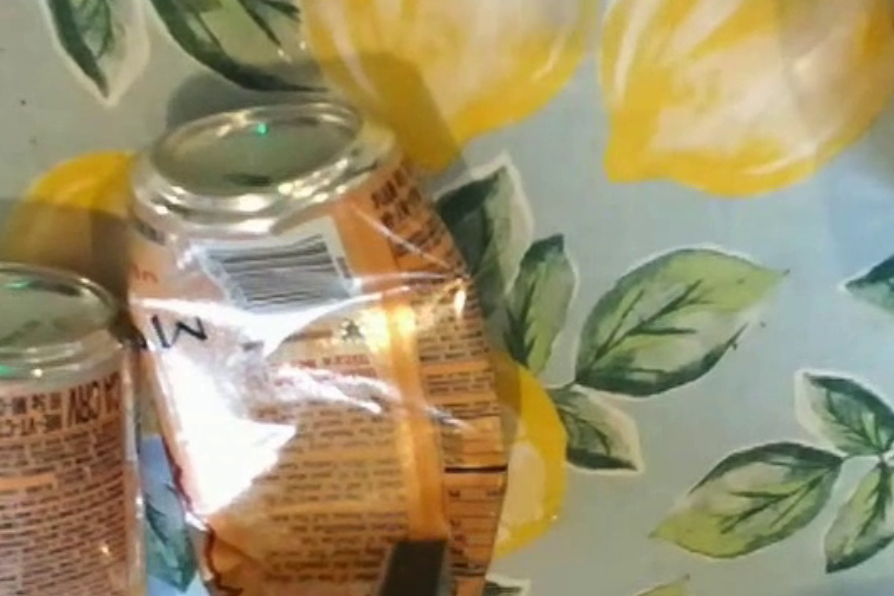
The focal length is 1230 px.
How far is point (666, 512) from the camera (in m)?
0.35
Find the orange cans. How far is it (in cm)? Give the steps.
Position in the image: (297, 420)
Edges: (160, 426), (483, 329)
Apparent span = √((483 − 160)² + (426 − 329)²) = 337 px
Physical span ≈ 8.1 cm
Distance from the camera = focal length × physical span ÷ apparent span = 1230 × 8.1 ÷ 337 = 29.6 cm
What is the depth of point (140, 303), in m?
0.27
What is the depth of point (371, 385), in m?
0.28
